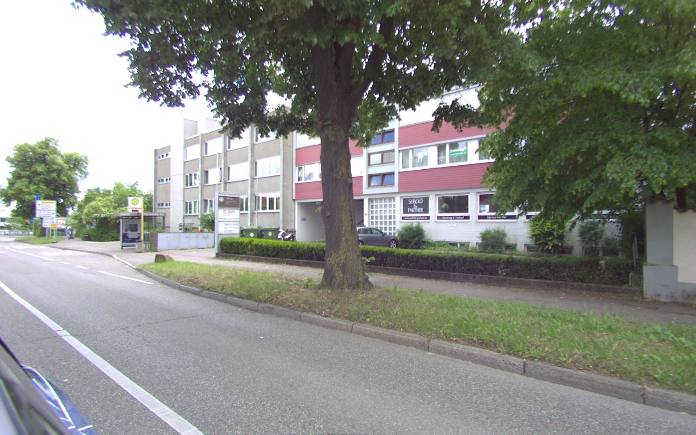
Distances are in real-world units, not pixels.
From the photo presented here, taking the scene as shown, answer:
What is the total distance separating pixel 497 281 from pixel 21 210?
6497 centimetres

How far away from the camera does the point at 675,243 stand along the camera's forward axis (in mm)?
6796

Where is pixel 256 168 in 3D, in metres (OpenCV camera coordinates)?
(-8.41, -4.53, 35.39)

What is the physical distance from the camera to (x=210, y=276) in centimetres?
1013

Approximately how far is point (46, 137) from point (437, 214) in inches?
2291

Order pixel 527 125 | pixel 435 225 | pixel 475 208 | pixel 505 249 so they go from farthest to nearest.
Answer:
pixel 435 225, pixel 475 208, pixel 505 249, pixel 527 125

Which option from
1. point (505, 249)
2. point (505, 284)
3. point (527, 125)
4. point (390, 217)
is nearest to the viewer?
point (527, 125)

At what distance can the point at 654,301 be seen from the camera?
6.90 meters

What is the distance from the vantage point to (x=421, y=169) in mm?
23995

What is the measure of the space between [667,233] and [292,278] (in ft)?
28.0

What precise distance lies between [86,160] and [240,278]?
61402 millimetres

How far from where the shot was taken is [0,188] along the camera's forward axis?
49857 millimetres

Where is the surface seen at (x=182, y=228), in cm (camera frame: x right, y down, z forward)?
(-1955, 142, 4428)

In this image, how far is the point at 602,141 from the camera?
6671 millimetres

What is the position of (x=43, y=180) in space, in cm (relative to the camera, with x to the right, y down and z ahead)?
(-4153, -482, 5025)

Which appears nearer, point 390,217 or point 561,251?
point 561,251

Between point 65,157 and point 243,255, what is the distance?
5232cm

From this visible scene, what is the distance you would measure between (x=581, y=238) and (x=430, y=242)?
317 inches

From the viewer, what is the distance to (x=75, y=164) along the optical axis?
55.6m

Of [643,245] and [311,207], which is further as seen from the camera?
[311,207]

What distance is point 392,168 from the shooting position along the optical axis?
83.8ft

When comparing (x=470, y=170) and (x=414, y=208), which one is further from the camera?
(x=414, y=208)

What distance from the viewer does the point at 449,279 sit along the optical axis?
32.1ft
